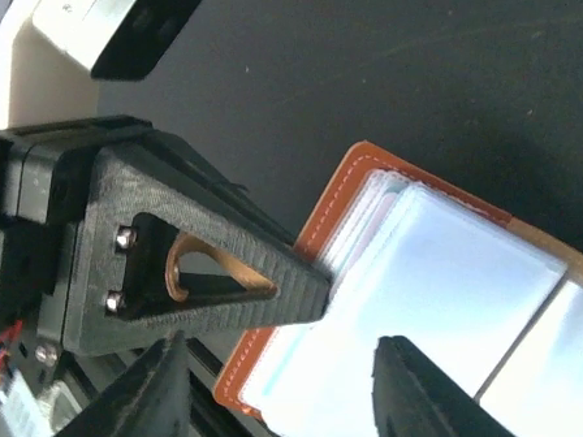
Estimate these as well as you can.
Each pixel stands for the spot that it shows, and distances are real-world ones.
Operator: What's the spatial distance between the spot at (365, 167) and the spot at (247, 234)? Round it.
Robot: Close to 0.04 metres.
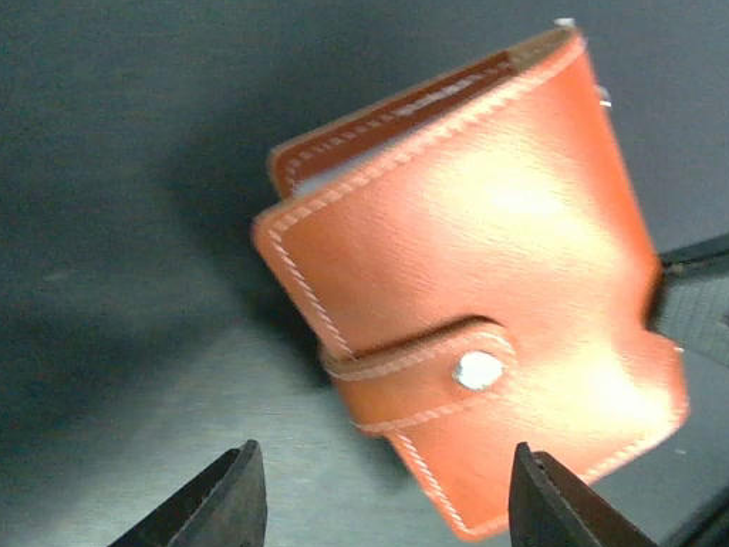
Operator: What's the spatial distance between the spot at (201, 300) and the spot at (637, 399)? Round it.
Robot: Close to 0.11 metres.
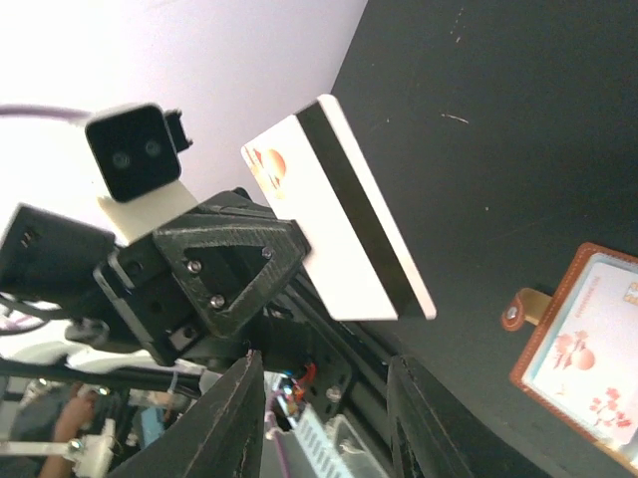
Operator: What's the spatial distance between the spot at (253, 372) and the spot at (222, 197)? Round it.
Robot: Close to 0.14 metres.
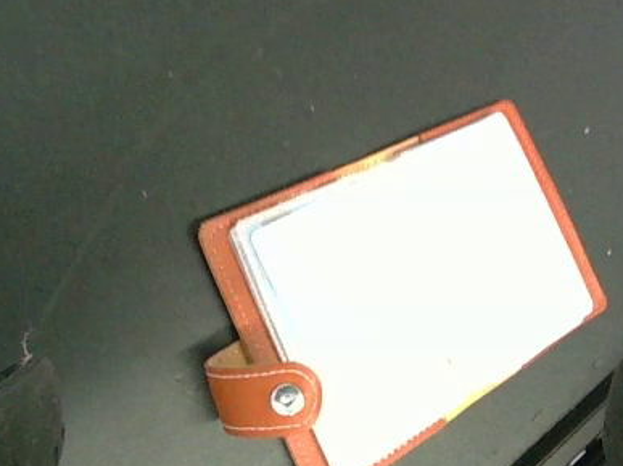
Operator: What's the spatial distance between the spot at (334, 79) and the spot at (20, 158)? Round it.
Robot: Close to 0.12 metres.
